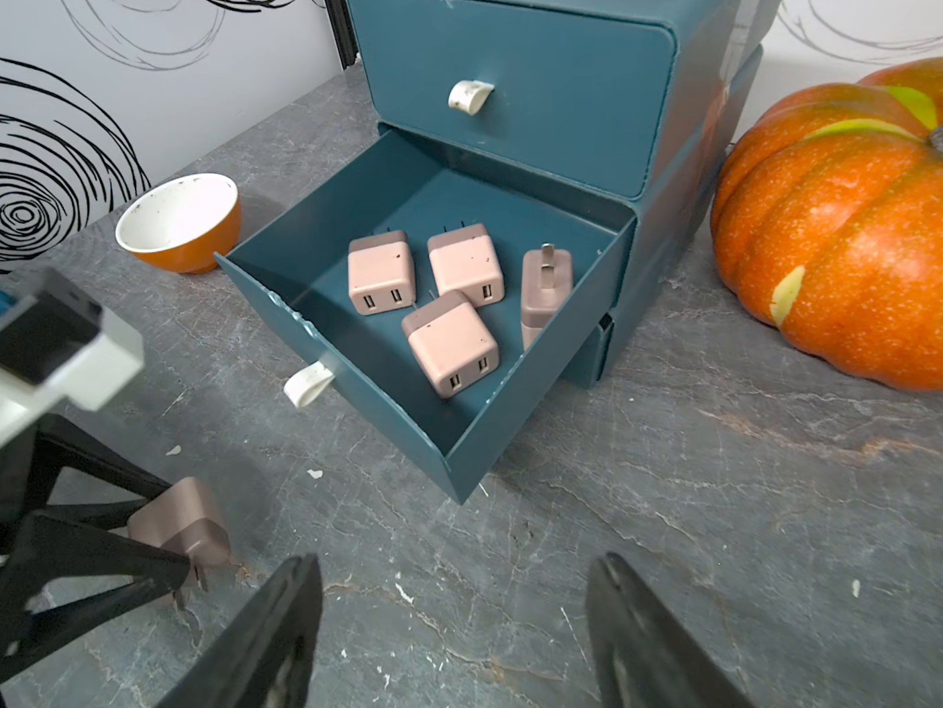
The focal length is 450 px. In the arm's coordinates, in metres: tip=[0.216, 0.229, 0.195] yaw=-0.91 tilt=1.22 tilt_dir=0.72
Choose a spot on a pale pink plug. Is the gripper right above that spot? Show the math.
Pale pink plug: pixel (454, 347)
Spot straight below the gripper: (506, 690)
Offset right in the image ≈ -0.013 m
Offset up in the image ≈ 0.128 m
Image right, in the arm's axes = (cos(yaw), sin(yaw)) = (cos(-0.91), sin(-0.91)) = (0.614, -0.790)
Image up, in the arm's axes = (-sin(yaw), cos(yaw)) = (0.790, 0.614)
Move = offset right × image right + offset up × image up = -0.013 × (0.614, -0.790) + 0.128 × (0.790, 0.614) = (0.093, 0.089) m
New position = tip + move = (0.216, 0.229) + (0.093, 0.089) = (0.309, 0.318) m
Distance to move = √(0.093² + 0.089²) = 0.129 m
Lined up (within 0.02 m)? 0.129 ≥ 0.02, so no
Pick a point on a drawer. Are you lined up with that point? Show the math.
Drawer: pixel (580, 73)
Spot straight below the gripper: (506, 690)
Offset right in the image ≈ 0.057 m
Offset up in the image ≈ 0.180 m
Image right, in the arm's axes = (cos(yaw), sin(yaw)) = (cos(-0.91), sin(-0.91)) = (0.614, -0.790)
Image up, in the arm's axes = (-sin(yaw), cos(yaw)) = (0.790, 0.614)
Move = offset right × image right + offset up × image up = 0.057 × (0.614, -0.790) + 0.180 × (0.790, 0.614) = (0.177, 0.065) m
New position = tip + move = (0.216, 0.229) + (0.177, 0.065) = (0.393, 0.294) m
Distance to move = √(0.177² + 0.065²) = 0.189 m
Lined up (within 0.02 m)? 0.189 ≥ 0.02, so no
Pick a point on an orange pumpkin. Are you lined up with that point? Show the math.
Orange pumpkin: pixel (911, 210)
Spot straight below the gripper: (506, 690)
Offset right in the image ≈ 0.233 m
Offset up in the image ≈ 0.176 m
Image right, in the arm's axes = (cos(yaw), sin(yaw)) = (cos(-0.91), sin(-0.91)) = (0.614, -0.790)
Image up, in the arm's axes = (-sin(yaw), cos(yaw)) = (0.790, 0.614)
Move = offset right × image right + offset up × image up = 0.233 × (0.614, -0.790) + 0.176 × (0.790, 0.614) = (0.282, -0.076) m
New position = tip + move = (0.216, 0.229) + (0.282, -0.076) = (0.498, 0.153) m
Distance to move = √(0.282² + (-0.076)²) = 0.292 m
Lined up (within 0.02 m)? 0.292 ≥ 0.02, so no
